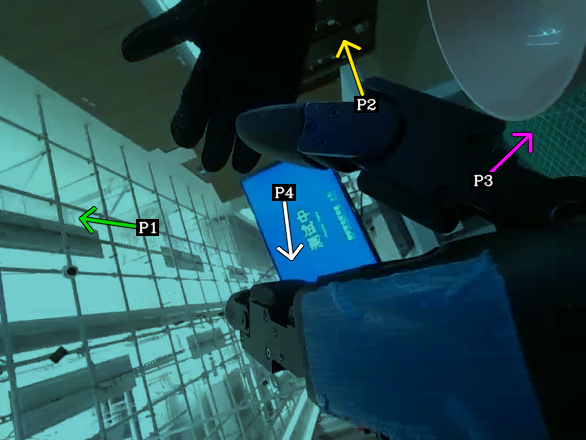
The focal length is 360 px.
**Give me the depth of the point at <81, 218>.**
3.35 meters

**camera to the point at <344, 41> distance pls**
2.46 meters

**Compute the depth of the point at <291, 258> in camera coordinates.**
1.27 meters

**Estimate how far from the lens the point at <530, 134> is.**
0.43 meters

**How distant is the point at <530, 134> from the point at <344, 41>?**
2.32 meters

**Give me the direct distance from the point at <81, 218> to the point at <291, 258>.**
2.88 meters

